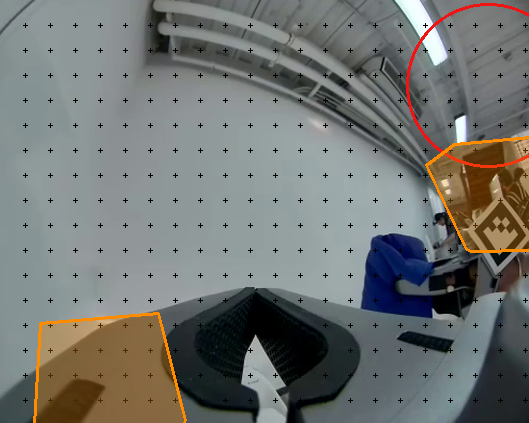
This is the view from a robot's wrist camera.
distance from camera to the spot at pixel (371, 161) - 1.9 m
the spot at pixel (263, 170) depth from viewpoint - 1.1 m
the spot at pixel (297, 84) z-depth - 1.5 m
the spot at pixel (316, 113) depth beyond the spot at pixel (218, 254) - 0.7 m
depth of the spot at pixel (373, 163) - 1.9 m
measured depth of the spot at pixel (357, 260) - 1.4 m
